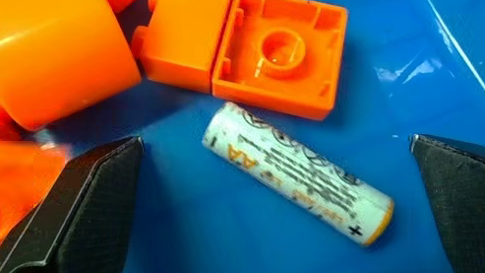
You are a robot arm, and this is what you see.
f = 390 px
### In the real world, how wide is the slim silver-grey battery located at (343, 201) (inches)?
0.5 inches wide.

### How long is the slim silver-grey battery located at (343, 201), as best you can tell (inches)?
1.9 inches end to end.

